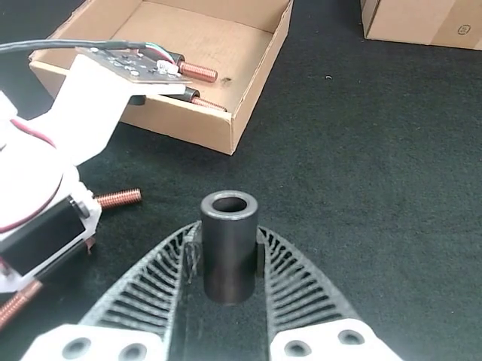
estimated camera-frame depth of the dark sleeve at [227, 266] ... 12 centimetres.
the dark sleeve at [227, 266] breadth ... 2 centimetres.
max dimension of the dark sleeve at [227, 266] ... 4 centimetres.
